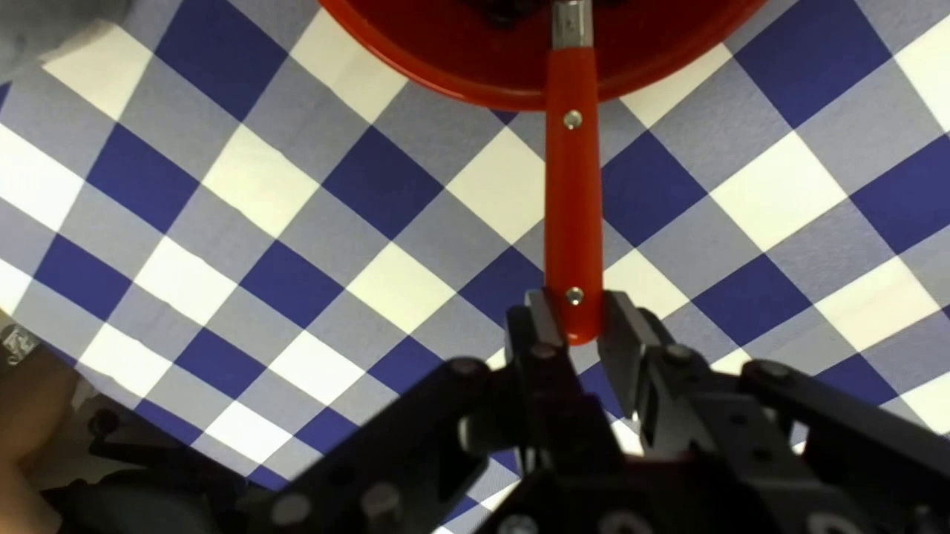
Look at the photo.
Okay, and how long is the handle at x=572, y=150? In centimetres, please.
8.8
If I'm looking through this camera, how far away is the red bowl at x=473, y=60? In centimetres, please.
18.2
Report the depth value at the handle at x=572, y=150. In centimetres, please.
16.0
So how far is the handle at x=572, y=150 from the red bowl at x=473, y=60? In centimetres, please.
5.1
Verify: width of the handle at x=572, y=150 > 4 cm? Reply YES or NO.
NO
